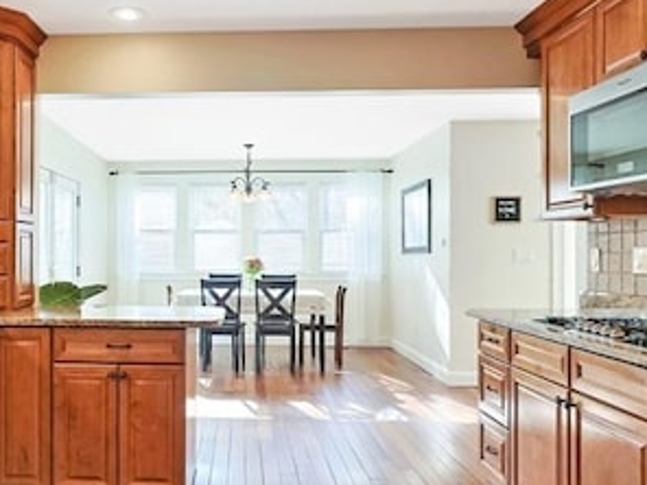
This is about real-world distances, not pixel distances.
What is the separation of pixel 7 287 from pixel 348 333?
228 inches

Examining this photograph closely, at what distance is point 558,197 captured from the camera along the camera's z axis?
3204 millimetres

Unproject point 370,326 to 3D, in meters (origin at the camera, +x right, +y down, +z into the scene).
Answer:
(0.52, 1.05, 8.39)

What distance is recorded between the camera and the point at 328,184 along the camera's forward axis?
331 inches

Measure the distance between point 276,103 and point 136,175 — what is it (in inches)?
133

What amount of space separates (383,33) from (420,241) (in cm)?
388

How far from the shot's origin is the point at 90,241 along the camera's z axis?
729 centimetres

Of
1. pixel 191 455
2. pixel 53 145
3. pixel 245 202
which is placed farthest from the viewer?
pixel 245 202

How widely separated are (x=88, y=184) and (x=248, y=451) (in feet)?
14.8

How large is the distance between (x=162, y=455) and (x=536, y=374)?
5.01 feet

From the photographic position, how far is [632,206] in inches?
116

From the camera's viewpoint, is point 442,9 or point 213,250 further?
point 213,250

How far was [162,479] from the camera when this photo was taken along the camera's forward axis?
2.69m

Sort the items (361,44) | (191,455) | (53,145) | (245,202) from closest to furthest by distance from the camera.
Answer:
(191,455) → (361,44) → (53,145) → (245,202)

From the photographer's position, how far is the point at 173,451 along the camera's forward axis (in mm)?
2699

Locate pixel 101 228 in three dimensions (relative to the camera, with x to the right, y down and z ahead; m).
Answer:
(-2.73, -0.18, 7.76)

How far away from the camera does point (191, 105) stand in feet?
17.3

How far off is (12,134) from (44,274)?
3093mm

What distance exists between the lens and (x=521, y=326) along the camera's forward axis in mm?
2833

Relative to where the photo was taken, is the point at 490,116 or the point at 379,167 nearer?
the point at 490,116

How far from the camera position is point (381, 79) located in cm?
349

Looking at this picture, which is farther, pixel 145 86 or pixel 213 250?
pixel 213 250

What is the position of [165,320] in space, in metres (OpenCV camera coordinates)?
(-0.68, 0.33, 2.74)
